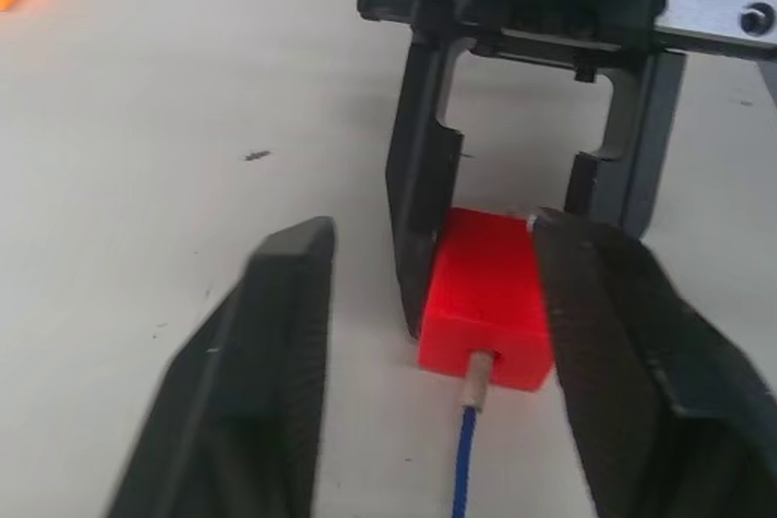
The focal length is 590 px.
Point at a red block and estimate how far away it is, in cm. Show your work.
Pixel: (488, 295)
Edges: (485, 352), (509, 216)
Size in the image = sqrt((509 - 485)^2 + (352 - 216)^2) = 138 px
Real size ≈ 3.1 cm
Depth = focal length * real size / size in the image = 590 * 3.1 / 138 = 13.3 cm
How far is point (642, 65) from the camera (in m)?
0.123
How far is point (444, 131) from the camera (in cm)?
13.2
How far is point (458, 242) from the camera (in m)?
0.133
